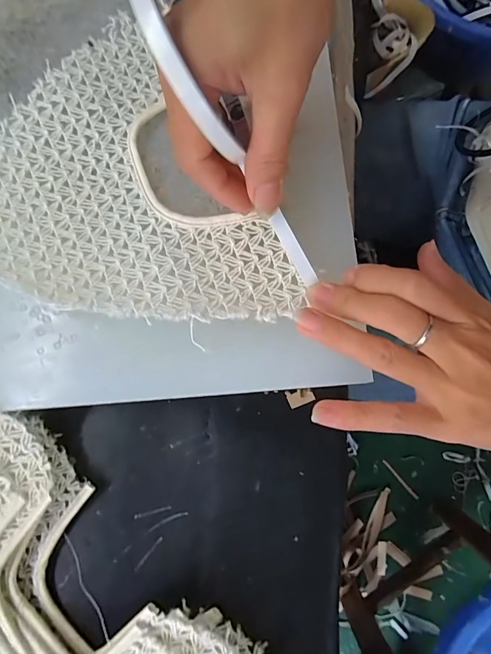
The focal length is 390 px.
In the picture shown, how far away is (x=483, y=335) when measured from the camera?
17.7 cm

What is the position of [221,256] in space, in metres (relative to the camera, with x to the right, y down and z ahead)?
(-0.012, -0.040, 0.215)

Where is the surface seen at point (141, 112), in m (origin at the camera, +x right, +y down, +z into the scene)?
(-0.061, -0.131, 0.232)

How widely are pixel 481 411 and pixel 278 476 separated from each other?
0.385 ft

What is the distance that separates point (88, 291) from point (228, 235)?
0.259ft

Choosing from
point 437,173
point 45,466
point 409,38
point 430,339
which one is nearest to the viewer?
point 430,339

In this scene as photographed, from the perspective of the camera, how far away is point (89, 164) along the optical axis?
232 mm

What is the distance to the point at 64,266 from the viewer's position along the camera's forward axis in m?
0.218

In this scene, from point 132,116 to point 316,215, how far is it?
0.448ft

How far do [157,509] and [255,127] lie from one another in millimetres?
216

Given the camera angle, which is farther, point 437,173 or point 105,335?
point 437,173

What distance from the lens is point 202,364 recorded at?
0.705 ft

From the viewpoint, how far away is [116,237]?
220 mm

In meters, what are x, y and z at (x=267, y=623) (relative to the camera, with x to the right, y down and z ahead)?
(0.014, 0.158, 0.226)

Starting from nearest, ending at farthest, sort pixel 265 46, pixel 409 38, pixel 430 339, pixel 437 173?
pixel 265 46
pixel 430 339
pixel 409 38
pixel 437 173

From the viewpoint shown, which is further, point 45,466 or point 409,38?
point 409,38

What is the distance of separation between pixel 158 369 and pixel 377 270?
4.91 inches

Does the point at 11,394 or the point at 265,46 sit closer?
the point at 265,46

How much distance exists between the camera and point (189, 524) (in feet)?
0.791

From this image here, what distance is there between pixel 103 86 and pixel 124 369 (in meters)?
0.170

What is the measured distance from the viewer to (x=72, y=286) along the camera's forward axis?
212 mm

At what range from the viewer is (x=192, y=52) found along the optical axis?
0.471 ft

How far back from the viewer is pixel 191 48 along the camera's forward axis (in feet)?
0.470
